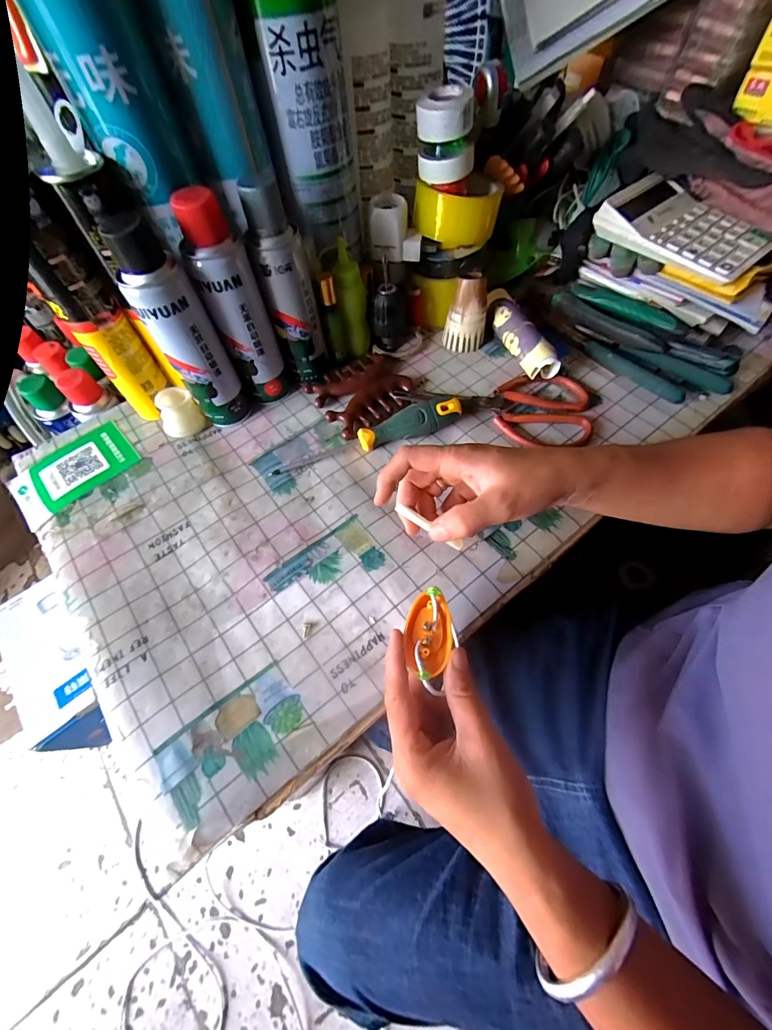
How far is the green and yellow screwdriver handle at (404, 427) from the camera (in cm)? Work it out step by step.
Opposite edges: (360, 446), (461, 402)
Actual span parallel to the image plane: about 11.3 cm
Span in the image = sqrt((461 - 360)^2 + (446 - 402)^2) = 110 px
Focal length: about 390 px
Distance = focal length * actual span / span in the image = 390 * 11.3 / 110 = 40.1 cm
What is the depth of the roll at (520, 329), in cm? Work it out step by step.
Opposite edges: (488, 295), (553, 377)
Actual span parallel to the image plane: about 12.0 cm
Span in the image = sqrt((553 - 488)^2 + (377 - 295)^2) = 105 px
Distance = focal length * actual span / span in the image = 390 * 12.0 / 105 = 44.6 cm
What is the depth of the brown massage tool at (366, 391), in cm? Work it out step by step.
Opposite edges: (317, 408), (398, 360)
Actual span parallel to the image plane: about 10.7 cm
Span in the image = sqrt((398 - 317)^2 + (408 - 360)^2) = 94 px
Distance = focal length * actual span / span in the image = 390 * 10.7 / 94 = 44.4 cm
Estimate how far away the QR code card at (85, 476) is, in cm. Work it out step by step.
Opposite edges: (20, 506), (126, 437)
Actual span parallel to the image plane: about 13.4 cm
Span in the image = sqrt((126 - 20)^2 + (506 - 437)^2) = 126 px
Distance = focal length * actual span / span in the image = 390 * 13.4 / 126 = 41.5 cm
